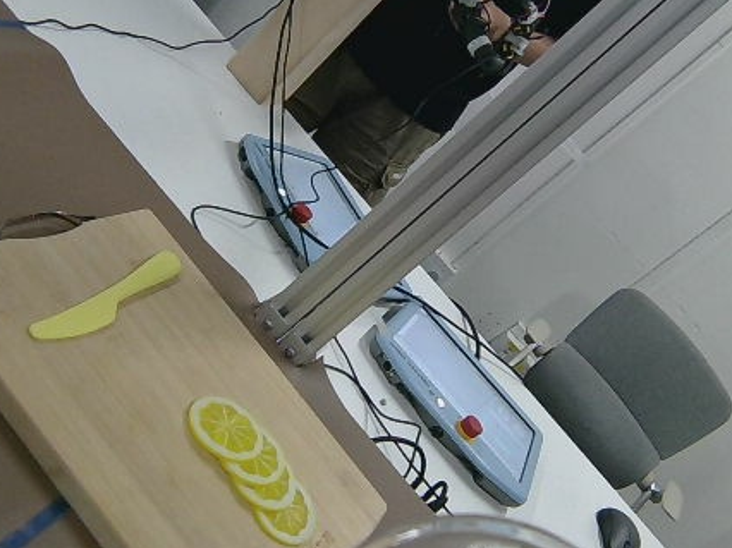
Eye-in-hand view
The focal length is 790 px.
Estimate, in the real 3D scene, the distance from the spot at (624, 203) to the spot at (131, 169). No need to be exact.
Close to 2.0 m.
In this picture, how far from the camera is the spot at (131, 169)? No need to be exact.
0.7 m or so.
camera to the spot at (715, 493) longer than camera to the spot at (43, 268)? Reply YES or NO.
YES
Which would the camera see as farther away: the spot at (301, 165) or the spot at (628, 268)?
The spot at (628, 268), by depth.
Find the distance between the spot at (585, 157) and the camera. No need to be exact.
2.5 m or so.
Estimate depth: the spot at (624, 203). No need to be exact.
Close to 2.5 m.
